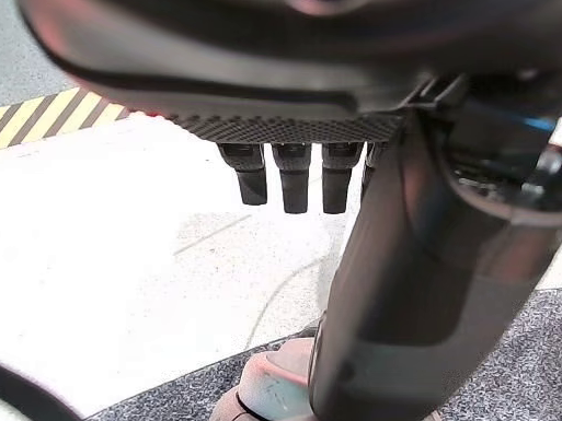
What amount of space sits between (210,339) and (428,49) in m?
0.53

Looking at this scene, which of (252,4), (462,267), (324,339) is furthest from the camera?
(324,339)

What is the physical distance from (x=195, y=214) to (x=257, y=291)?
0.535 ft

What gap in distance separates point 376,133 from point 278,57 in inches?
1.69

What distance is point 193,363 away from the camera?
0.51 metres

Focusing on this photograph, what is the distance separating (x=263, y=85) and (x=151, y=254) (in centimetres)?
54.4

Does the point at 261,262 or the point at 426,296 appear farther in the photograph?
the point at 261,262

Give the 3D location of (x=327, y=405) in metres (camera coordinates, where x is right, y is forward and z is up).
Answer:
(0.019, 0.132, -0.081)

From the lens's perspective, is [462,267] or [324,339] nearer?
[462,267]

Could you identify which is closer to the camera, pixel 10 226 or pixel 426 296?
pixel 426 296

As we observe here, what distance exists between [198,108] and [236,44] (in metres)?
0.02

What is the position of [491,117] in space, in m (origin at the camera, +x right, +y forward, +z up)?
(0.038, 0.058, 0.017)

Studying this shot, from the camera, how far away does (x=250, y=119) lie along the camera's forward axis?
80mm

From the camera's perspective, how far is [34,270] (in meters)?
0.58

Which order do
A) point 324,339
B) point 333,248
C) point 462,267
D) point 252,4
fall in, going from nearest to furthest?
point 252,4, point 462,267, point 324,339, point 333,248

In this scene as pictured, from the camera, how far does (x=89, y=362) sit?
533 millimetres

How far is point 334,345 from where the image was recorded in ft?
0.37

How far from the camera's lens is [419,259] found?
0.252 feet

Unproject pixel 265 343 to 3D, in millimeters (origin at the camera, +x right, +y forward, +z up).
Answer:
(-22, 499, -203)

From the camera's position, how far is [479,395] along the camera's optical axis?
433mm

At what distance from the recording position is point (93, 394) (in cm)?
52.1

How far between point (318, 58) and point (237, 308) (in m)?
0.50

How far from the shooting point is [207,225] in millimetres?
555
